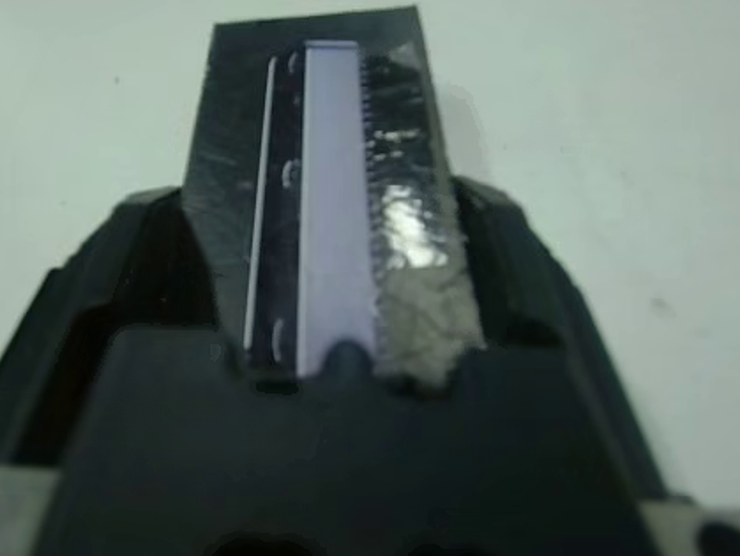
does the spot at column 226, row 401 exceed 81 millimetres in distance from the camera Answer: no
does the spot at column 588, row 7 exceed 100 millimetres in distance from the camera Answer: yes
does the spot at column 73, row 161 exceed 400 millimetres in distance from the camera Answer: no
does the spot at column 85, row 129 exceed 400 millimetres in distance from the camera Answer: no
does the spot at column 94, row 540 exceed 20 millimetres in distance from the camera Answer: yes
